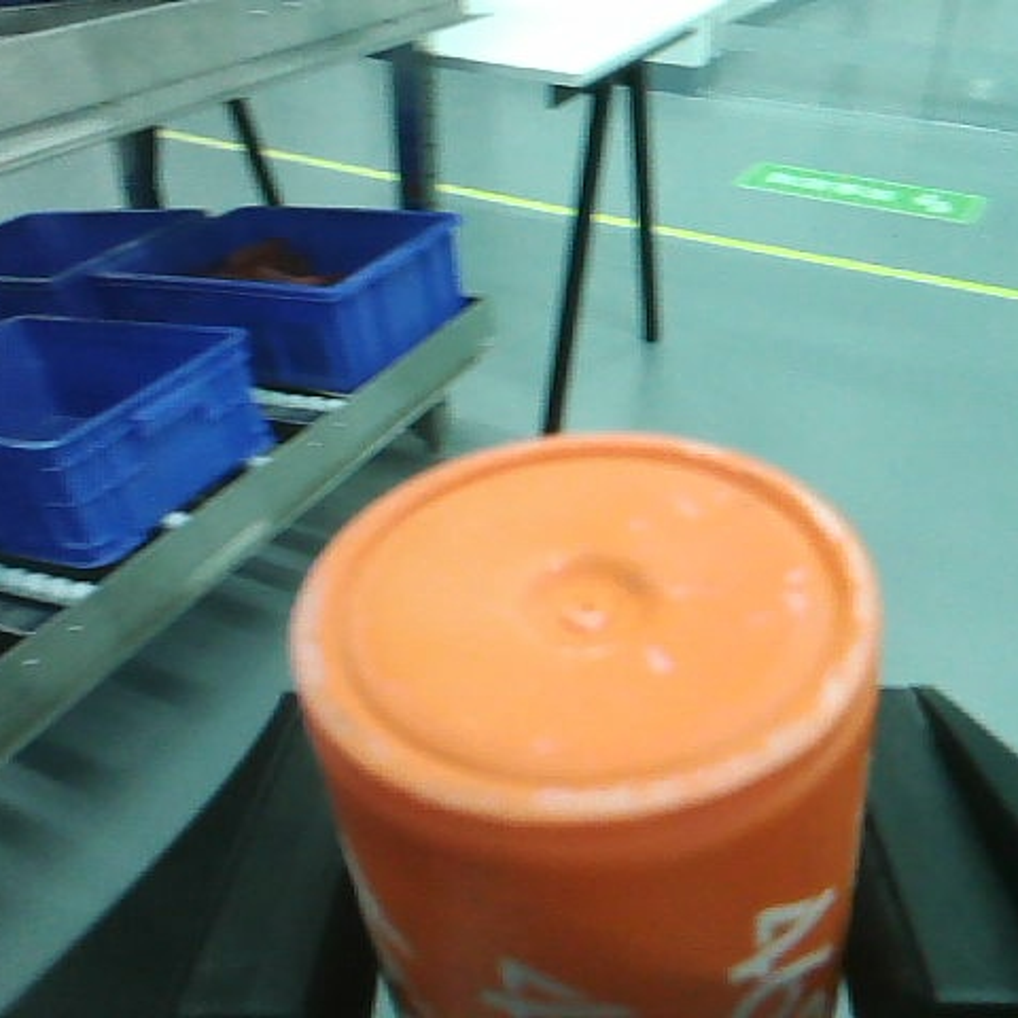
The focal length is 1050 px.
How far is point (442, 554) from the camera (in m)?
0.091
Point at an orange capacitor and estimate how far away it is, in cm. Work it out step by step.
Pixel: (588, 700)
Opposite edges: (308, 726), (874, 726)
Apparent size = 874 − 308 = 566 px
Physical size ≈ 4.3 cm
Depth = focal length × physical size / apparent size = 1050 × 4.3 / 566 = 8.0 cm
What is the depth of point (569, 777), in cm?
7.2
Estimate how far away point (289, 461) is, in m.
1.490
